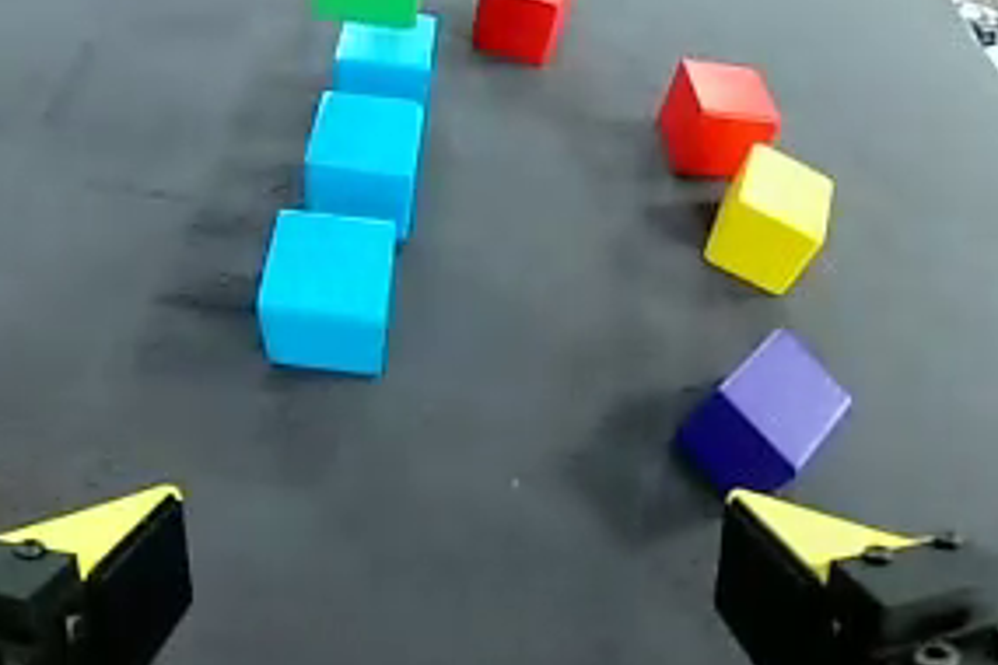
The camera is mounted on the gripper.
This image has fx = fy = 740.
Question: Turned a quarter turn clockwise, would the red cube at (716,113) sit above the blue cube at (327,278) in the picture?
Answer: no

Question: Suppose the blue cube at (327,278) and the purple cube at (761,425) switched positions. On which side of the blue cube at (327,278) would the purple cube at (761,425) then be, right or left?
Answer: left

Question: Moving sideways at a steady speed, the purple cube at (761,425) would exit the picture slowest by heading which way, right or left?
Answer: left

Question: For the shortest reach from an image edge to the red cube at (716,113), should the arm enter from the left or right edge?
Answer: right

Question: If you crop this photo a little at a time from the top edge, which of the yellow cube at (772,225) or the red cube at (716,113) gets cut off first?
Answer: the red cube

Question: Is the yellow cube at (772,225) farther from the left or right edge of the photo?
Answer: left

